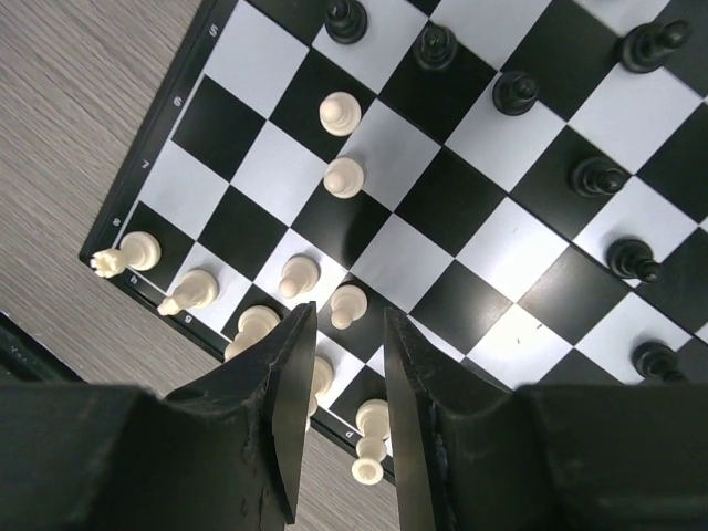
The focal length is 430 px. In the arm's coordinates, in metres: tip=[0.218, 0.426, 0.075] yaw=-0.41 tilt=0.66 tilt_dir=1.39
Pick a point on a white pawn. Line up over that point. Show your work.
White pawn: at (345, 304)
Where the gripper would land: (362, 290)
Error right in the image ≈ -0.006 m
Error up in the image ≈ -0.005 m
Image right, in the arm's axes = (cos(yaw), sin(yaw)) = (cos(-0.41), sin(-0.41)) = (0.917, -0.399)
Image up, in the arm's axes = (-sin(yaw), cos(yaw)) = (0.399, 0.917)
Move = error right · image right + error up · image up = -0.006 · (0.917, -0.399) + (-0.005) · (0.399, 0.917) = (-0.007, -0.002) m
Goal = tip + move = (0.218, 0.426) + (-0.007, -0.002) = (0.211, 0.424) m
Length of the move = √((-0.007)² + (-0.002)²) = 0.007 m
Lined up before moving (within 0.02 m)? 0.007 < 0.02, so yes
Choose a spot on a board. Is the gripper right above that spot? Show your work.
Board: at (503, 237)
Where the gripper would land: (362, 290)
Error right in the image ≈ 0.055 m
Error up in the image ≈ 0.024 m
Image right, in the arm's axes = (cos(yaw), sin(yaw)) = (cos(-0.41), sin(-0.41)) = (0.917, -0.399)
Image up, in the arm's axes = (-sin(yaw), cos(yaw)) = (0.399, 0.917)
Move = error right · image right + error up · image up = 0.055 · (0.917, -0.399) + 0.024 · (0.399, 0.917) = (0.060, 0.000) m
Goal = tip + move = (0.218, 0.426) + (0.060, 0.000) = (0.278, 0.426) m
Length of the move = √(0.060² + 0.000²) = 0.060 m
Lined up (within 0.02 m)? 0.060 ≥ 0.02, so no
